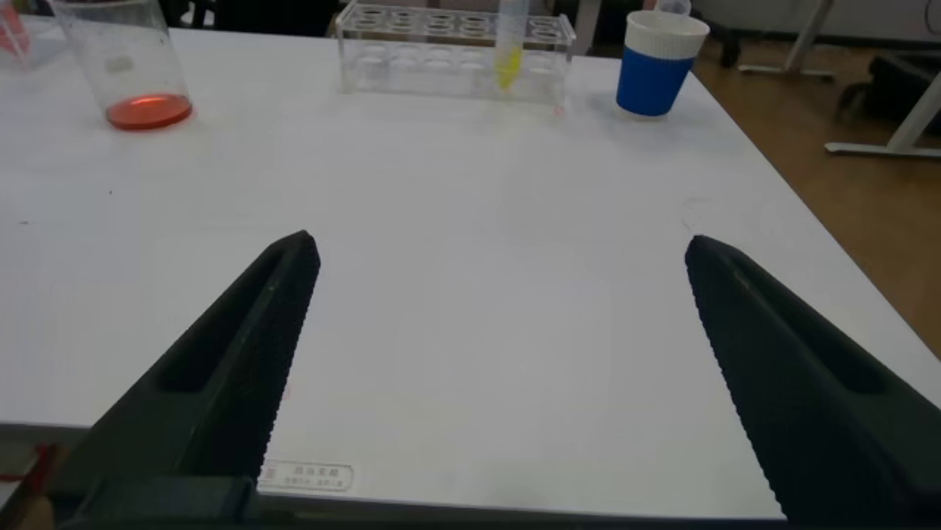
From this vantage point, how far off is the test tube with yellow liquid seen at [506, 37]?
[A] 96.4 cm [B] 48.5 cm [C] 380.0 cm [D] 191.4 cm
B
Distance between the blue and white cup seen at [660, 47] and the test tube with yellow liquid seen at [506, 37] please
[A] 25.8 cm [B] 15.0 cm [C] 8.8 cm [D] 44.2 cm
B
